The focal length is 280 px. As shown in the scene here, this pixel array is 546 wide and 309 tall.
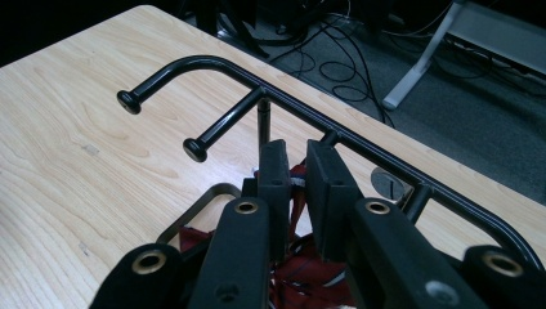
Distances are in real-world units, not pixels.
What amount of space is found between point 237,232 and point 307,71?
58.11 inches

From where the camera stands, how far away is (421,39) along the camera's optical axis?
5.314 ft

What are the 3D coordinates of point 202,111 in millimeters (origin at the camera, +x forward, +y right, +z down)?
(388, -97, -59)

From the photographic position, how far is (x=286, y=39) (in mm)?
1590

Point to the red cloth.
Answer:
(299, 271)

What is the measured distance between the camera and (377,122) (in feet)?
1.304

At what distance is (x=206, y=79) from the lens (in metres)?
0.427

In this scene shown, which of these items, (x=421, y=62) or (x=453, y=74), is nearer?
(x=421, y=62)

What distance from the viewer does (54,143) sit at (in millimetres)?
344

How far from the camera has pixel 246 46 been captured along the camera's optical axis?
1452 millimetres

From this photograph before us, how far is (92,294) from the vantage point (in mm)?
251

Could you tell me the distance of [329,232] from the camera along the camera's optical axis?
7.9 cm

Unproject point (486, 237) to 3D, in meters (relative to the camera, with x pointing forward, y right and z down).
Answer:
(0.307, 0.236, 0.092)

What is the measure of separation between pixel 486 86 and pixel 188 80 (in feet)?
5.432

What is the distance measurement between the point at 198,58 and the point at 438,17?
175.9 centimetres

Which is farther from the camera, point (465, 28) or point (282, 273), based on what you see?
point (465, 28)

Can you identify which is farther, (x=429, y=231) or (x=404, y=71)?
(x=404, y=71)

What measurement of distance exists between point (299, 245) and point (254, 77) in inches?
4.18
